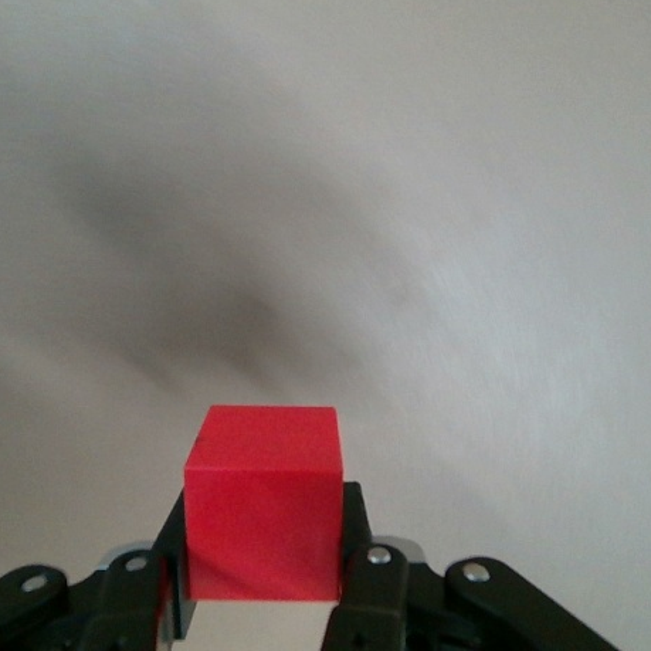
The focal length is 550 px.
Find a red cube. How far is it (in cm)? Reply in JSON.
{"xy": [264, 474], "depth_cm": 12.1}
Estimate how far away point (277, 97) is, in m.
0.22
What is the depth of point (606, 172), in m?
0.22
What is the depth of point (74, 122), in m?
0.23
